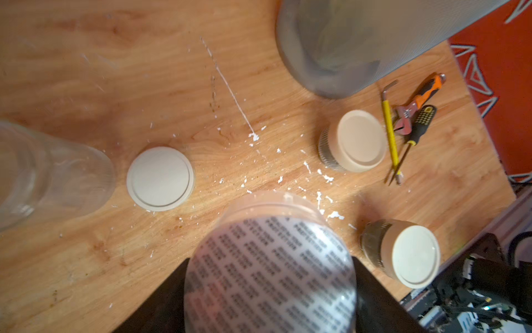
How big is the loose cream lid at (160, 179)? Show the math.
Real span ≈ 8.0 cm
Edges: (141, 153), (179, 204)
Span in pixels = √((179 - 141)² + (204 - 153)²) = 64 px
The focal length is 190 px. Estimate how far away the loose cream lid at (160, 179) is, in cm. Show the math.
Distance = focal length · real span / span in pixels = 190 · 8.0 / 64 = 23.8 cm
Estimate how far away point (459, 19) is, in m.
0.187
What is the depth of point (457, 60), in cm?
52.7
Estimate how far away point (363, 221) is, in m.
0.336
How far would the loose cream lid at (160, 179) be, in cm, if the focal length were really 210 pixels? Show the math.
Distance = focal length · real span / span in pixels = 210 · 8.0 / 64 = 26.2 cm
